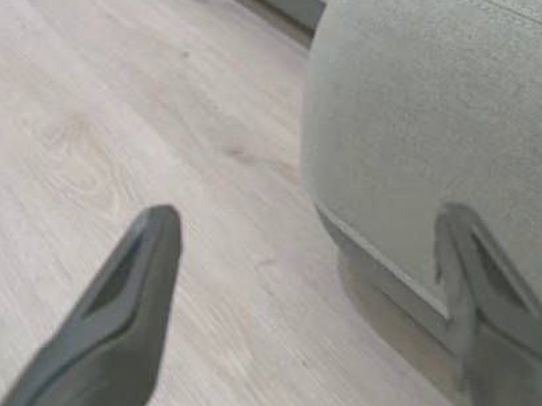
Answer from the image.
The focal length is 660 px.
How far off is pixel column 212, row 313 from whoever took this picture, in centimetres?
Approximately 62.6 cm.
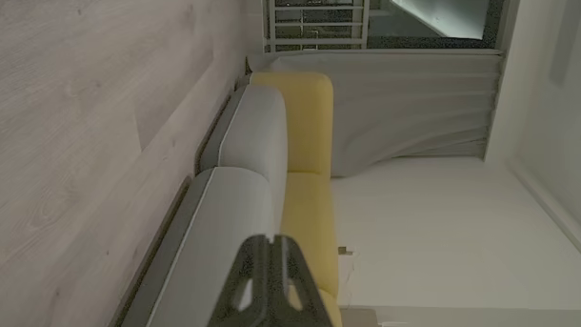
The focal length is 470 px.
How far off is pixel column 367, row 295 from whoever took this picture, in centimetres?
Approximately 260.7 cm.
